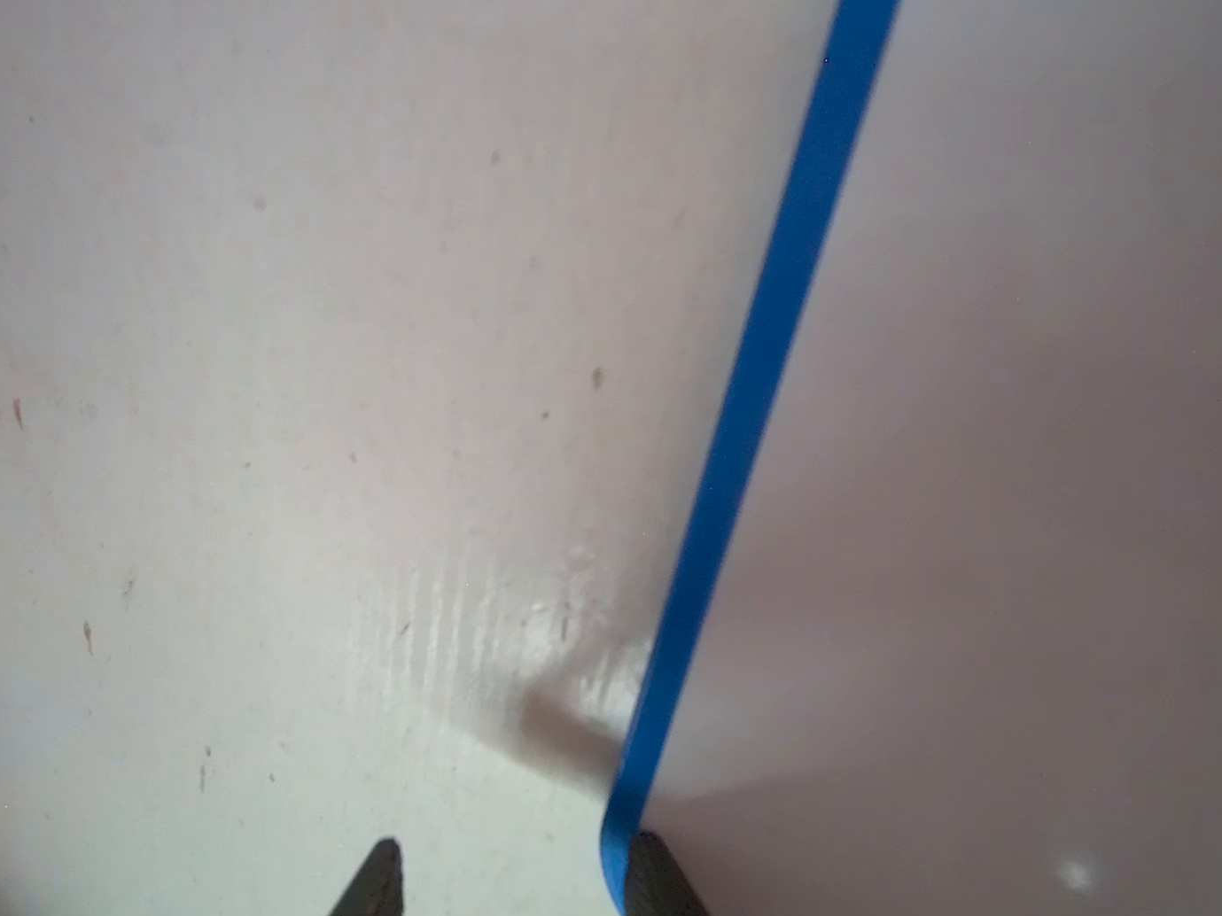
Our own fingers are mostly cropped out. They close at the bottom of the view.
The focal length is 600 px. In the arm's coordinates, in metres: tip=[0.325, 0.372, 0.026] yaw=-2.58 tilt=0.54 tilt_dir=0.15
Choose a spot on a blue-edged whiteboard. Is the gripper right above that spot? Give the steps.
Blue-edged whiteboard: pixel (1020, 777)
Going straight down, the gripper lands at: (574, 798)
Error right in the picture ≈ 0.061 m
Error up in the picture ≈ 0.025 m
Picture right, in the arm's axes = (cos(yaw), sin(yaw)) = (cos(-2.58), sin(-2.58)) = (-0.846, -0.533)
Picture up, in the arm's axes = (-sin(yaw), cos(yaw)) = (0.533, -0.846)
Move = error right · picture right + error up · picture up = 0.061 · (-0.846, -0.533) + 0.025 · (0.533, -0.846) = (-0.038, -0.054) m
New position = tip + move = (0.325, 0.372) + (-0.038, -0.054) = (0.287, 0.318) m
Length of the move = √((-0.038)² + (-0.054)²) = 0.066 m
Lined up (within 0.02 m)? 0.066 ≥ 0.02, so no
